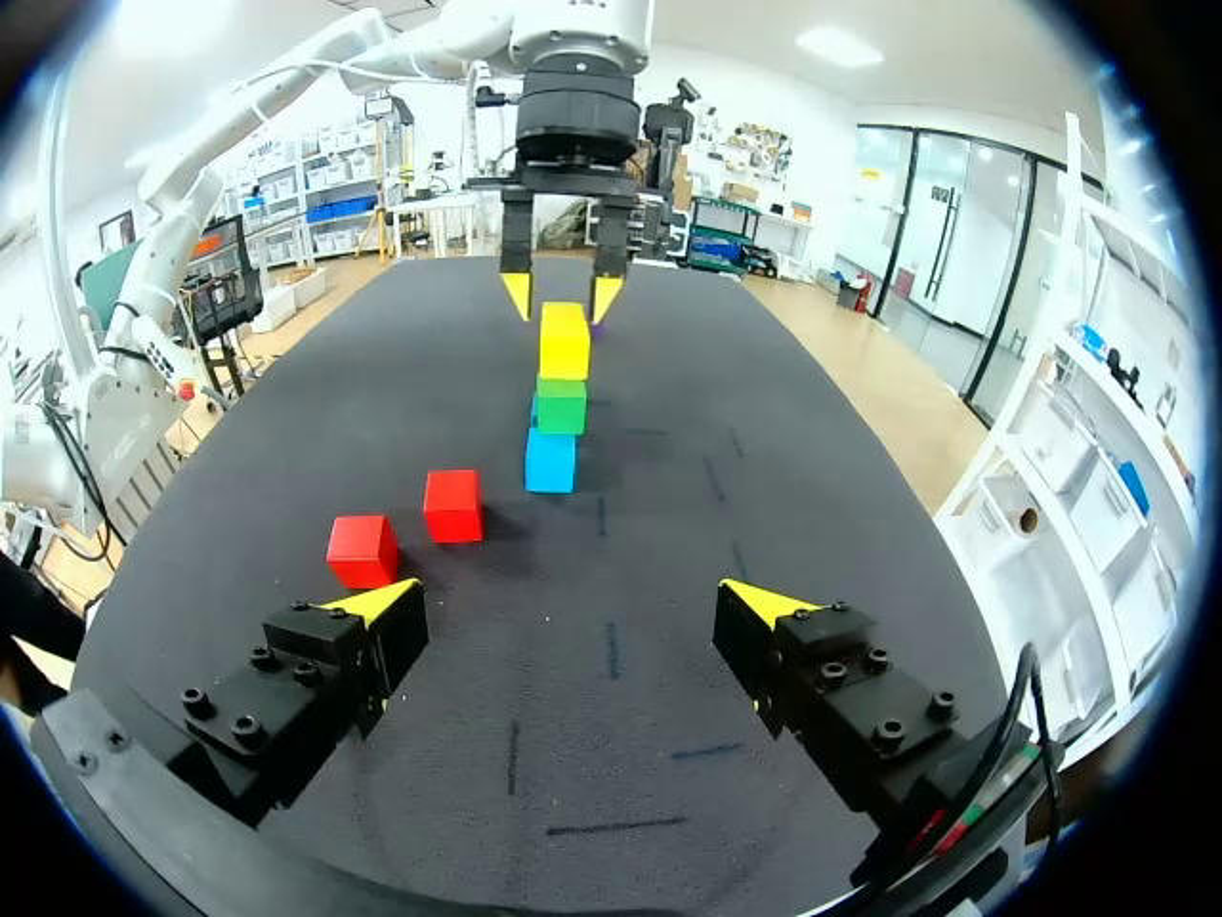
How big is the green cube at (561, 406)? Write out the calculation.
Actual size ≈ 3.2 cm
Edges: (561, 381), (561, 432)
Apparent size = 432 - 381 = 51 px
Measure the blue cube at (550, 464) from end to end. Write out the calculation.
Actual size ≈ 3.6 cm
Edges: (550, 434), (550, 491)
Apparent size = 491 - 434 = 57 px
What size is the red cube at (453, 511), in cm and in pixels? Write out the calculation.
Actual size ≈ 4.2 cm
Edges: (453, 470), (453, 543)
Apparent size = 543 - 470 = 73 px
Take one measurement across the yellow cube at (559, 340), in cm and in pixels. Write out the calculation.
Actual size ≈ 2.9 cm
Edges: (540, 340), (588, 342)
Apparent size = sqrt((588 - 540)^2 + (342 - 340)^2) = 48 px
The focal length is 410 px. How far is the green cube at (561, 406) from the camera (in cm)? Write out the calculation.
Depth = focal length * actual size / apparent size = 410 * 3.2 / 51 = 25.7 cm
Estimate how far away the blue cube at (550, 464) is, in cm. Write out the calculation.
Depth = focal length * actual size / apparent size = 410 * 3.6 / 57 = 25.9 cm
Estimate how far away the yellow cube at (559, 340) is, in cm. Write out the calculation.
Depth = focal length * actual size / apparent size = 410 * 2.9 / 48 = 24.8 cm
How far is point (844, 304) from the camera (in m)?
3.44
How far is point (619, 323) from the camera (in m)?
0.48
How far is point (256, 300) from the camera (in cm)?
136.4
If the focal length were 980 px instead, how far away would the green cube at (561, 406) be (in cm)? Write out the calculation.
Depth = focal length * actual size / apparent size = 980 * 3.2 / 51 = 61.5 cm
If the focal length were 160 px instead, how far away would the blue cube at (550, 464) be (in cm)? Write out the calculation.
Depth = focal length * actual size / apparent size = 160 * 3.6 / 57 = 10.1 cm
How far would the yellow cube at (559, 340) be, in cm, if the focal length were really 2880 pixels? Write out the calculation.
Depth = focal length * actual size / apparent size = 2880 * 2.9 / 48 = 174.0 cm
